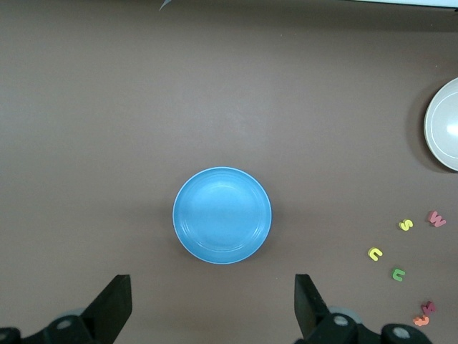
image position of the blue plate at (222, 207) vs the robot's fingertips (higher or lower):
Higher.
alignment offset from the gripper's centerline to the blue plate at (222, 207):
9 mm left, 40 mm down.
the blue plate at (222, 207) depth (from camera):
572 mm.
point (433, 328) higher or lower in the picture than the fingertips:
Lower.
